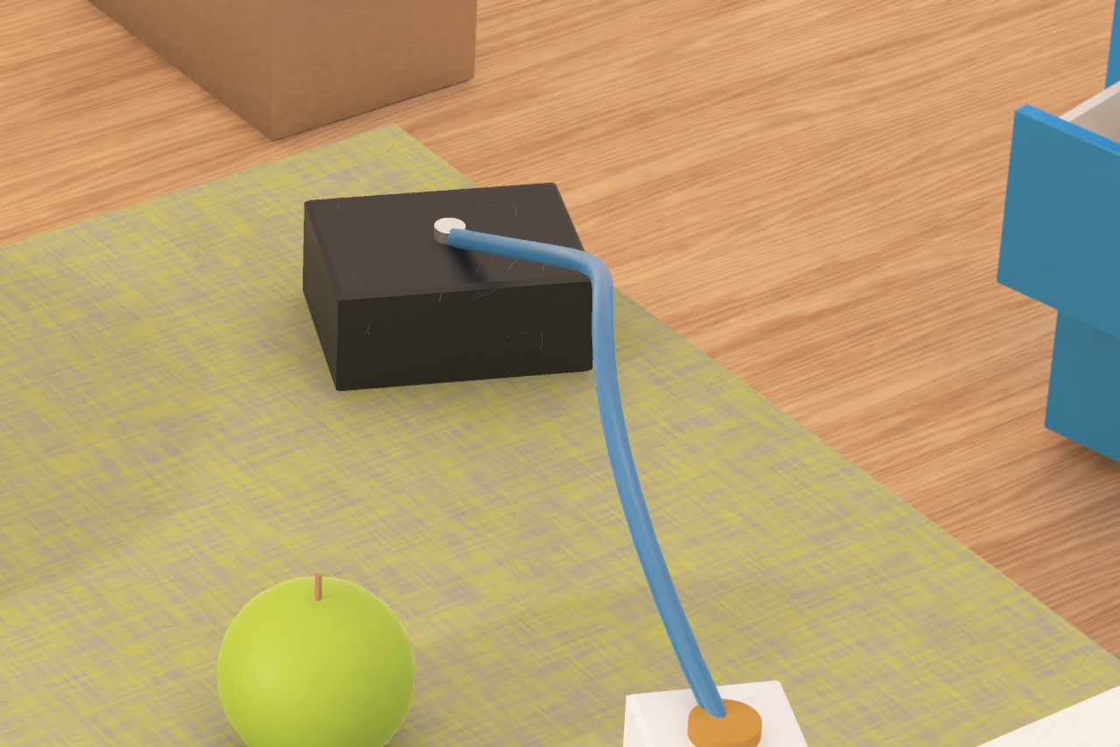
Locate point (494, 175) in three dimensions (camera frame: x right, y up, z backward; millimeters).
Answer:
(-46, 141, -3493)

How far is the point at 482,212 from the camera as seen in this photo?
1939 millimetres

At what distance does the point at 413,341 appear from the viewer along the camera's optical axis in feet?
6.232

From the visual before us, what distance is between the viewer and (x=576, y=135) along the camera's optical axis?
3.547 metres

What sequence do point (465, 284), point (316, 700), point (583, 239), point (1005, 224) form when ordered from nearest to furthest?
1. point (316, 700)
2. point (465, 284)
3. point (1005, 224)
4. point (583, 239)

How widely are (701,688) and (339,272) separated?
40.3 cm

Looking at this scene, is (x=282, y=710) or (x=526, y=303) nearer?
(x=282, y=710)

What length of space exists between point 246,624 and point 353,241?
276 mm

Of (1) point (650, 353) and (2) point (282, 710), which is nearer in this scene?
(2) point (282, 710)

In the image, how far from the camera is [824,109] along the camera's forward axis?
359.5 cm

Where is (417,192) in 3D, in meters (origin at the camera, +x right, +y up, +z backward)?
(-0.057, 0.072, -1.950)

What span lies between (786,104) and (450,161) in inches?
10.45

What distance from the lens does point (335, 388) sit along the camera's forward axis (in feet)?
6.260

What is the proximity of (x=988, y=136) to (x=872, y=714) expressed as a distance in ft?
6.116

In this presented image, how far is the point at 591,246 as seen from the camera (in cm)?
341.5

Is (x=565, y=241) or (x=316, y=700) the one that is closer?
(x=316, y=700)

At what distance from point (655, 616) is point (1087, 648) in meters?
0.157

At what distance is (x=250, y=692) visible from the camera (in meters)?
1.668

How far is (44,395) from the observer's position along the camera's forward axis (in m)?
1.895

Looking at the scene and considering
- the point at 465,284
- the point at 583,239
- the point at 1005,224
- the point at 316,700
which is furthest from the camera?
the point at 583,239

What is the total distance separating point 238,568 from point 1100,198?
4.244 ft

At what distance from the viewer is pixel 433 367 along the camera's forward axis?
6.260ft

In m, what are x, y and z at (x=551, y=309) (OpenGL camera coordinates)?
(-0.003, 0.025, -1.905)
